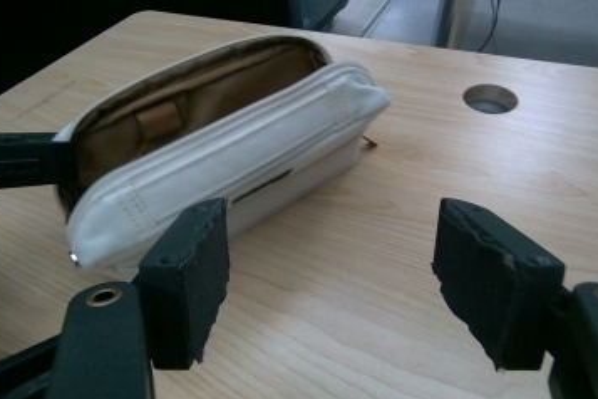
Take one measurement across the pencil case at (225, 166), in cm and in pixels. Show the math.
Actual size ≈ 12.1 cm
Opposite edges: (180, 63), (252, 225)
Apparent size = √((252 − 180)² + (225 − 63)²) = 177 px
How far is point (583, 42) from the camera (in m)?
1.54
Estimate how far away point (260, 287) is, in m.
0.25
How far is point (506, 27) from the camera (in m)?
1.69
